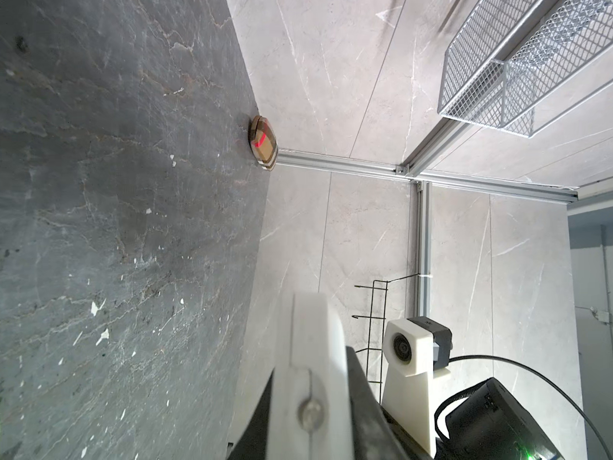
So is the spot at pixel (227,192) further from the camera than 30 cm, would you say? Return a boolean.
True
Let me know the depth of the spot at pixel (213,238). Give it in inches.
14.7 in
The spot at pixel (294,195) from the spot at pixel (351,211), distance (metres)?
0.184 m
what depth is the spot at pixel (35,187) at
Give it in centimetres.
13.2 cm
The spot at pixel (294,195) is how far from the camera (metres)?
0.788 m
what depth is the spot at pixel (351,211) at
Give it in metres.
0.783 m
